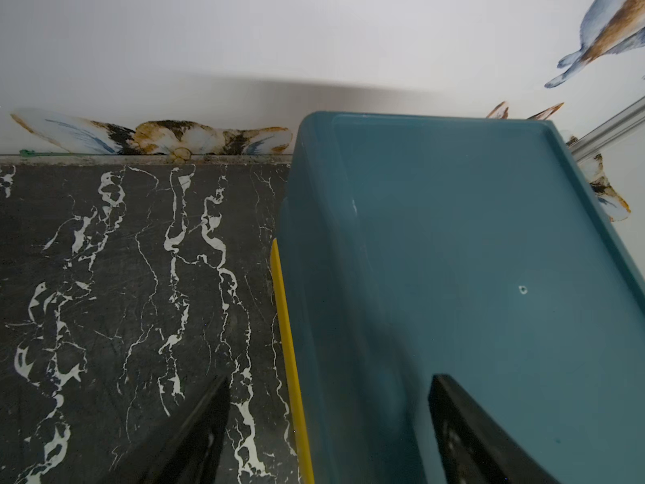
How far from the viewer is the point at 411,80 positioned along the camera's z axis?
1.092ft

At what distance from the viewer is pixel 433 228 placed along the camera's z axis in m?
0.13

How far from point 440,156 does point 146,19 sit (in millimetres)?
266

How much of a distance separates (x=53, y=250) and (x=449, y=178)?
14.51 inches

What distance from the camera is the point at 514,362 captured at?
0.376 feet

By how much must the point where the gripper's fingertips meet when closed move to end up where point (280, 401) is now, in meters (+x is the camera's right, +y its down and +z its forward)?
(-0.046, 0.105, 0.188)

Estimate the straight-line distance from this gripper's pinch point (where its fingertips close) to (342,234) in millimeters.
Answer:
55

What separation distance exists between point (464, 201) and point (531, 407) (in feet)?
0.29

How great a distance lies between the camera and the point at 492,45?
0.31 metres

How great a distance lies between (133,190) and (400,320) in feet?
1.12

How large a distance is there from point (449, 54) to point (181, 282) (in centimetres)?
39.1

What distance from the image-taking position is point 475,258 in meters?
0.13

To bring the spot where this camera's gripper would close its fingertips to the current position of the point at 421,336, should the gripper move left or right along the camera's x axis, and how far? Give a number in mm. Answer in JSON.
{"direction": "right", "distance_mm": 36}

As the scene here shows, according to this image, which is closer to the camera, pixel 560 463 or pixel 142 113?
pixel 560 463

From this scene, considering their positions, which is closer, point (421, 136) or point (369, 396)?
point (369, 396)

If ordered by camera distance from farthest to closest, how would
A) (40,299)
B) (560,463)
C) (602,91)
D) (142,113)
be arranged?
(602,91), (142,113), (40,299), (560,463)

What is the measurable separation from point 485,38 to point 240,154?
33.8cm

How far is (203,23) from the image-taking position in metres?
0.24

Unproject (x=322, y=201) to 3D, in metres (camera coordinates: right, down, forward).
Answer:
(0.000, -0.017, 0.122)

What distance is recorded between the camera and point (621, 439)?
115mm

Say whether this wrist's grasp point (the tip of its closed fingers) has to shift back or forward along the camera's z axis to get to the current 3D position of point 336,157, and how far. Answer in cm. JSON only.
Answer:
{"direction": "forward", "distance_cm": 3.1}

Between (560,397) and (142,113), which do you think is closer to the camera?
(560,397)

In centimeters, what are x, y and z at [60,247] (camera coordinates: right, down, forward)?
(-26.5, 0.5, 28.5)

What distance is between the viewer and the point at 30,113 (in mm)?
288

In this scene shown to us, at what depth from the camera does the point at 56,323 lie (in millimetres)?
264

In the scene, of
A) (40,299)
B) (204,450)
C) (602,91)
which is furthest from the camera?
(602,91)

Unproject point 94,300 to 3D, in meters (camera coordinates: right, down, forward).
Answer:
(-0.224, 0.054, 0.277)
